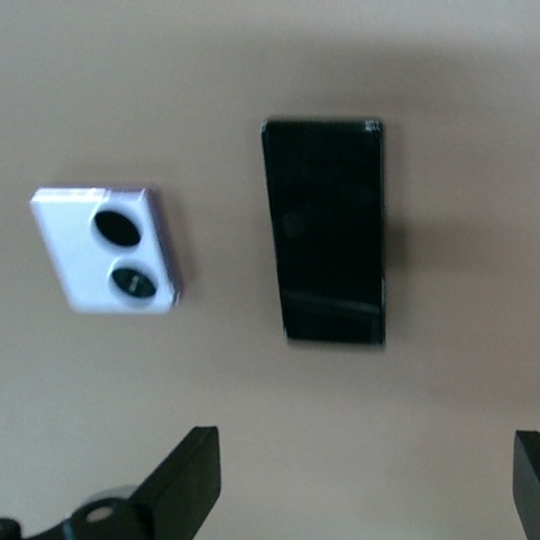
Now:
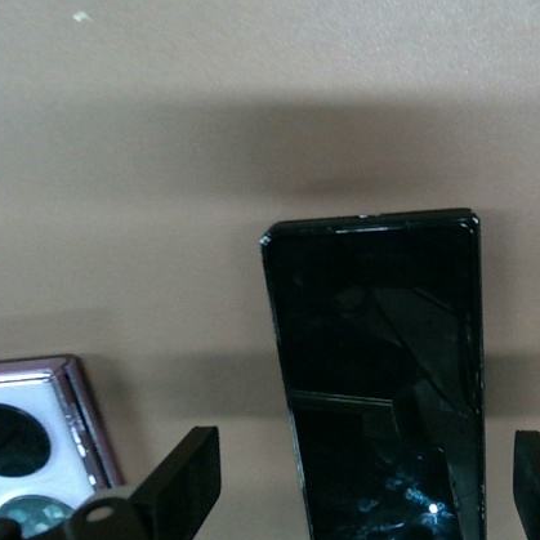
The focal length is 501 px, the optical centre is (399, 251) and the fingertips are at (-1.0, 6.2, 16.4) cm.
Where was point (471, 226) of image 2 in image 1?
[375, 131]
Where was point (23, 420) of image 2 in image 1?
[128, 216]
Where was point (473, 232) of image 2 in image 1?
[377, 136]
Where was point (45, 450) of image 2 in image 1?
[138, 236]
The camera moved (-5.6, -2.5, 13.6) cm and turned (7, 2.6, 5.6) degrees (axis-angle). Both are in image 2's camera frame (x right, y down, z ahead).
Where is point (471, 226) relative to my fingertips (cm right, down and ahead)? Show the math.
Match in image 1: (375, 131)
Lens distortion: small
Corrected for the turn = (375, 131) rotated by (-7, -2.6, -5.6) degrees = (344, 198)
Disparity in x = 344 - 471 = -127 px
Pixels from centre = 344 - 399 = -55 px
Depth = (focal length · move right - pixels from centre · move ahead) / disparity = (501 · (-5.6) - (-55) · 13.6) / (-127) = (-2805.6 - (-748)) / (-127) = -2057.6 / (-127) = 16.2 cm
Right of the camera = (x - centre x) · depth / focal length = (471 - 399) · 16.2 / 501 = 2.3 cm
Down from the camera = (y - centre y) · depth / focal length = (226 - 251) · 16.2 / 501 = -0.8 cm
Offset = (right, down, depth) - fingertips = (2.3, -0.8, 16.2) - (-1.0, 6.2, 16.4) = (3.3, -7.0, -0.2) cm
Between the fingers? no
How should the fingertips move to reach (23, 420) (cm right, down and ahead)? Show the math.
Match in image 1: (128, 216)
Lens distortion: small
Corrected for the turn = (128, 216) rotated by (-7, -2.6, -5.6) degrees = (98, 306)
Disparity in y = 306 - 420 = -114 px
Pixels from centre = 306 - 251 = 55 px
Depth = (focal length · move down - pixels from centre · move ahead) / disparity = (501 · (-2.5) - 55 · 13.6) / (-114) = (-1252.5 - 748) / (-114) = -2000.5 / (-114) = 17.5 cm
Right of the camera ≈ -13.3 cm
Down from the camera ≈ 6.0 cm
Offset = (right, down, depth) - fingertips = (-13.3, 6.0, 17.5) - (-1.0, 6.2, 16.4) = (-12.3, -0.2, 1.1) cm
Between the fingers? no
